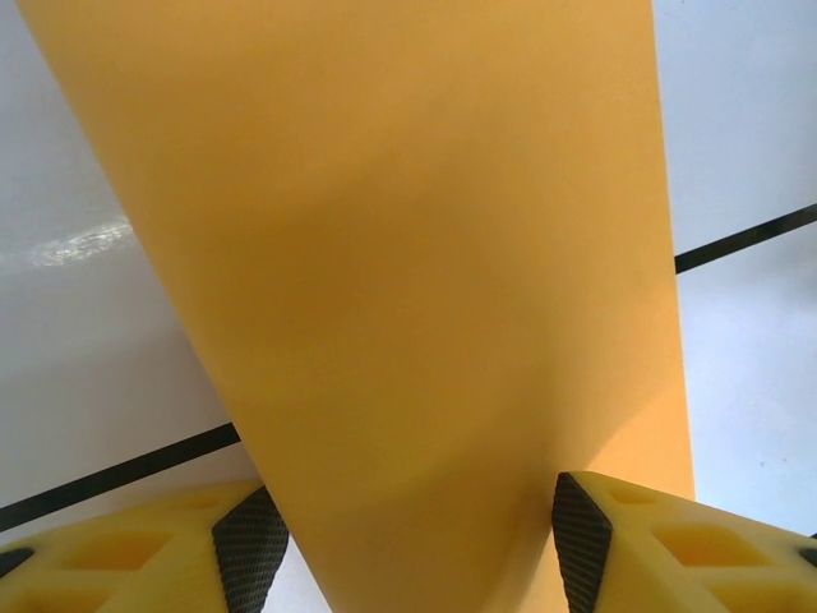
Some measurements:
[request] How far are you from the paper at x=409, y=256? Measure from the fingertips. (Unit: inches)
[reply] 1.8 in
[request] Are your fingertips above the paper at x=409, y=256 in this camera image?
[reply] no
